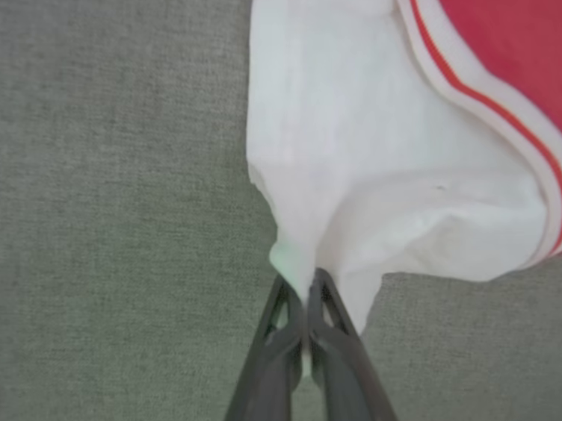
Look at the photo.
the point at (310, 195) depth value (mm) ... 132
the point at (430, 205) depth estimate (mm) ... 128
measured distance the point at (339, 384) to the point at (430, 205) (mm) ... 82
the point at (381, 416) distance to camera (mm) ... 58
deeper object, the point at (453, 148) vs the point at (339, 384) ... point at (453, 148)
the point at (420, 307) depth (mm) ... 142
the point at (453, 148) to the point at (310, 195) dist (mm) ... 59
the point at (81, 271) depth (from camera) (mm) ... 132
